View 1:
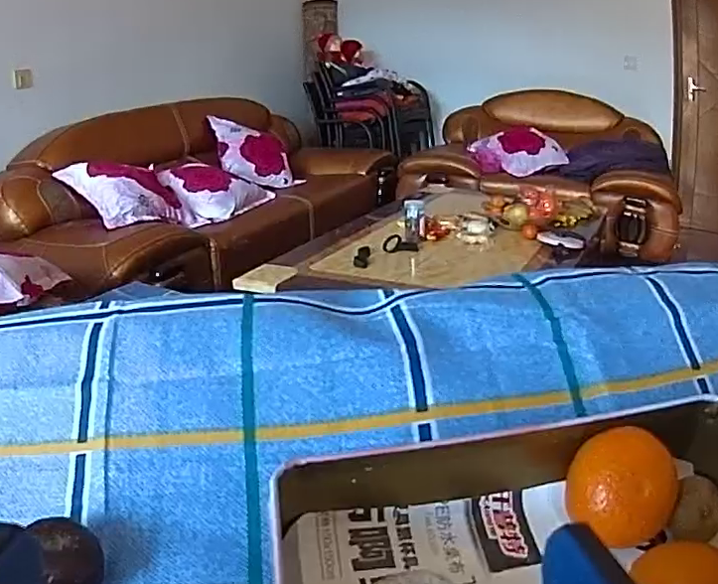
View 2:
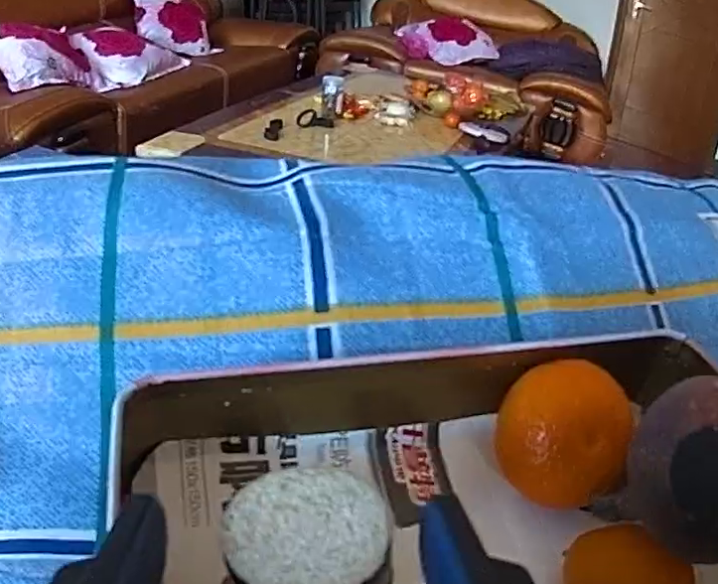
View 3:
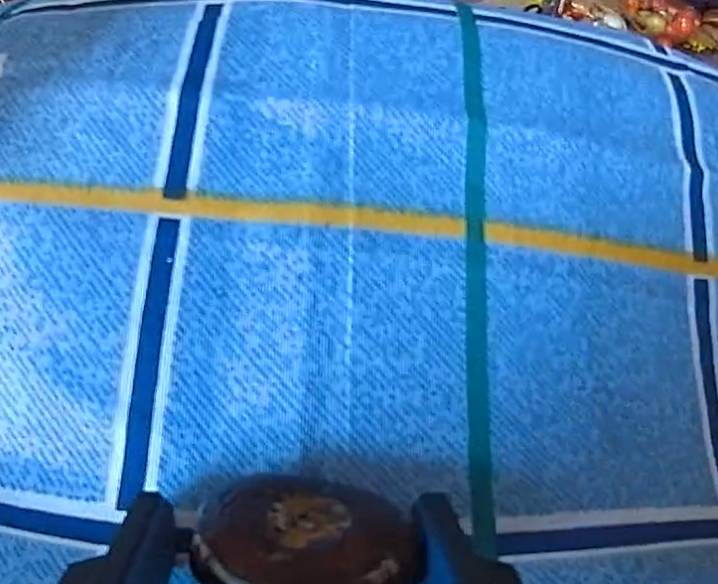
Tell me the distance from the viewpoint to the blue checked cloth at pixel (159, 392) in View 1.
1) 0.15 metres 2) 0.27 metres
2
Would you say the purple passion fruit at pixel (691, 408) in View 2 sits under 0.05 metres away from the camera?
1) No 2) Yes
1
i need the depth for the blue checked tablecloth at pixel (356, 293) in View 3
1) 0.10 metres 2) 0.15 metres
2
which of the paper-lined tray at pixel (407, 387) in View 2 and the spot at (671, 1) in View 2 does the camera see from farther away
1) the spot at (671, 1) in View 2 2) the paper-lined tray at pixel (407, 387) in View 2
1
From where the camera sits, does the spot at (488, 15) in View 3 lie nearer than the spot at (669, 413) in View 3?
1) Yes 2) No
2
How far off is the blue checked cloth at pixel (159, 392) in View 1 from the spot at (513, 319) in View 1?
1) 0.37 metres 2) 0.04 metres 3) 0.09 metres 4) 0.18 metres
4
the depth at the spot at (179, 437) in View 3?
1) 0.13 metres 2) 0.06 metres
1
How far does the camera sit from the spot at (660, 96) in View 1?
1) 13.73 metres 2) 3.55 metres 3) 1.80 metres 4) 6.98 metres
2
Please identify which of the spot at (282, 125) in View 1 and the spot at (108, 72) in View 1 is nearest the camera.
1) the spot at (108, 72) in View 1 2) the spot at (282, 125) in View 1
1
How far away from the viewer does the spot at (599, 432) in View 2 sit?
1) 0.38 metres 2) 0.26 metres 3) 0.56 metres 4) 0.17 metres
4
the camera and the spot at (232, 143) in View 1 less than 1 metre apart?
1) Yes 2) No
2
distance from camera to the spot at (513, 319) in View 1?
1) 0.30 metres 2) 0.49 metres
1
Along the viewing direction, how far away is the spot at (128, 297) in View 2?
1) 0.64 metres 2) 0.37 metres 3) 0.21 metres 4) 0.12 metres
3
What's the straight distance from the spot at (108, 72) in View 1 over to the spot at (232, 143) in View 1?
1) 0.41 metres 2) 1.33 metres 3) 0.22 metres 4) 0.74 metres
4
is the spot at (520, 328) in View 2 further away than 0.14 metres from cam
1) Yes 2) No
1
